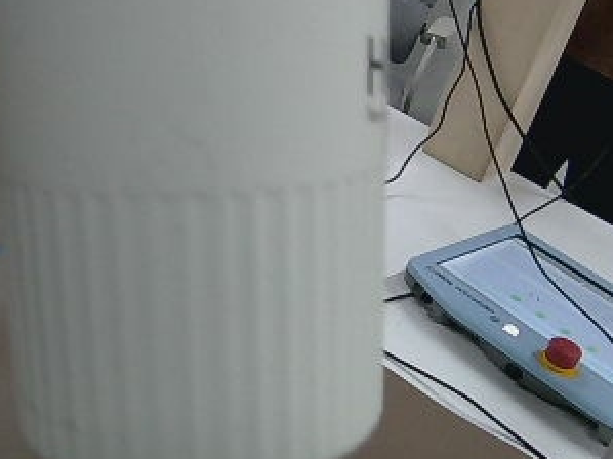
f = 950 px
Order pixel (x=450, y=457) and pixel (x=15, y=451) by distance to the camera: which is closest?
pixel (x=15, y=451)
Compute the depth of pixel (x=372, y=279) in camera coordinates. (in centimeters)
28.9
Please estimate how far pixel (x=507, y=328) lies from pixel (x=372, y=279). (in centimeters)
59.5
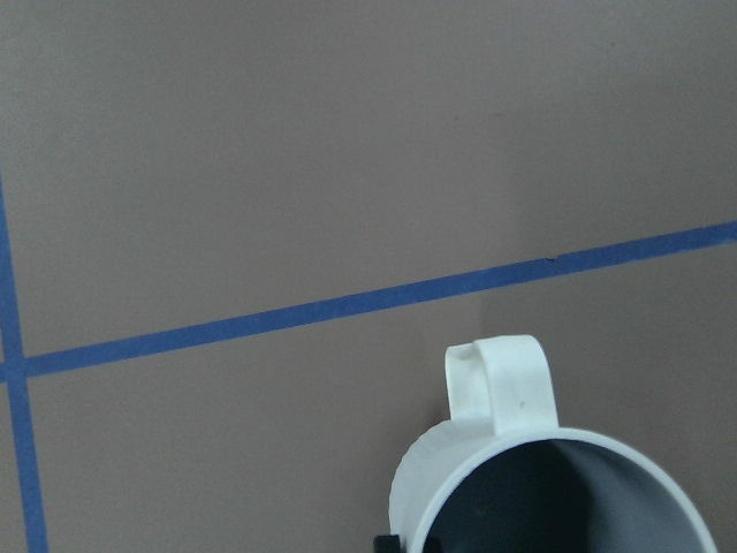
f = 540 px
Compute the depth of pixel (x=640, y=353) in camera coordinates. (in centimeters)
25.2
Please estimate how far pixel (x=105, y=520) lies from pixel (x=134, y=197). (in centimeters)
15.7
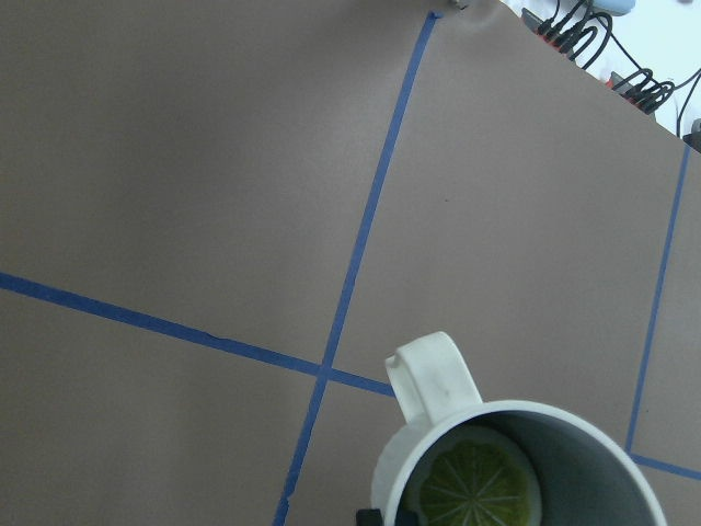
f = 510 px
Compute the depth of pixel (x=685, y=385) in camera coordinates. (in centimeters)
63.3
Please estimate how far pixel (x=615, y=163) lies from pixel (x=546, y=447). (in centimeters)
48.6
